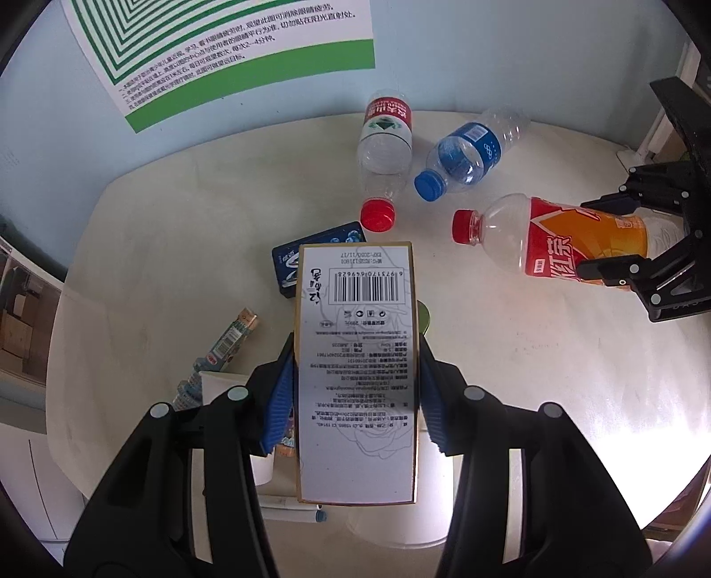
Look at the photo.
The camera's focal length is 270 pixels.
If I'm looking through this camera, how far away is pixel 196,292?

About 27.6 centimeters.

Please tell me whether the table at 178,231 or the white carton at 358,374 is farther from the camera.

The table.

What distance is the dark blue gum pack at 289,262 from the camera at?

About 25.0 centimeters.

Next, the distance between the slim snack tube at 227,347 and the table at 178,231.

About 21.3 centimeters.

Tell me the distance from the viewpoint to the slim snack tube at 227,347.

About 21.8 centimeters.

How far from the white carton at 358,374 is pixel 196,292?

About 25.8 centimeters.

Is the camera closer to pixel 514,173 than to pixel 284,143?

Yes.

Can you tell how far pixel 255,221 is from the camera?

About 30.7 centimeters.

